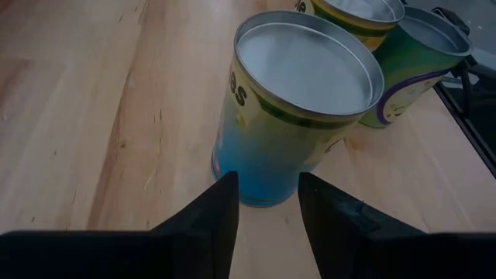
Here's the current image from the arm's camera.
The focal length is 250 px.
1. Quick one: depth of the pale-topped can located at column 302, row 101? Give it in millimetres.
99 millimetres
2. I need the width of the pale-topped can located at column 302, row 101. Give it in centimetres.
5.6 centimetres
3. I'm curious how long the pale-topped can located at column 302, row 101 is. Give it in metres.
0.111 metres
